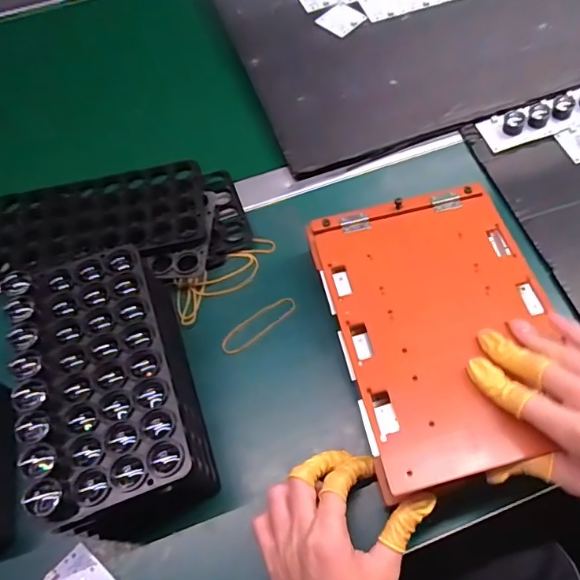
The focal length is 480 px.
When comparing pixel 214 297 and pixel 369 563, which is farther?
pixel 214 297

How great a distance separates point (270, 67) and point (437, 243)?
0.995ft

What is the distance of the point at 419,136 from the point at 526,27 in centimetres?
20.2

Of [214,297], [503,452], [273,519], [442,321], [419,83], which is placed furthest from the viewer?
[419,83]

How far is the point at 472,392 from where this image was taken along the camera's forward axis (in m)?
0.31

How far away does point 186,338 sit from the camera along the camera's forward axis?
434mm

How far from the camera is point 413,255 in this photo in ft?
1.30

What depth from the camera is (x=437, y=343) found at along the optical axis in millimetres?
341

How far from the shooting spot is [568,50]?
543 millimetres

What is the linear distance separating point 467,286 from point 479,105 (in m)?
0.25

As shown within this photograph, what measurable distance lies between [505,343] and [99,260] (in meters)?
0.31

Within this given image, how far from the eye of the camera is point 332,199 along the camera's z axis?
499mm

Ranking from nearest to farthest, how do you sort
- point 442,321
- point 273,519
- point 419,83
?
point 273,519 < point 442,321 < point 419,83

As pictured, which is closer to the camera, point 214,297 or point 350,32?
point 214,297

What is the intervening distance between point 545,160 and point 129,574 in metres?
0.53

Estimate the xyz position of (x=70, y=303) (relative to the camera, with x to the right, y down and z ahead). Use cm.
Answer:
(-16.1, 1.4, 38.5)

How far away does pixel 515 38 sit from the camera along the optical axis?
22.10 inches

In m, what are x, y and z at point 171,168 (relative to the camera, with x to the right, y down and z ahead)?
(-0.110, -0.113, 0.504)

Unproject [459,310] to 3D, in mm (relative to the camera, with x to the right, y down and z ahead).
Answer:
(132, 17, 357)

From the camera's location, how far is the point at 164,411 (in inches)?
12.84

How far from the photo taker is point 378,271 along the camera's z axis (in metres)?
0.39

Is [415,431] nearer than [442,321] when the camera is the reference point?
Yes

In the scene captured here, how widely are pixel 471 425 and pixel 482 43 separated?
18.19 inches
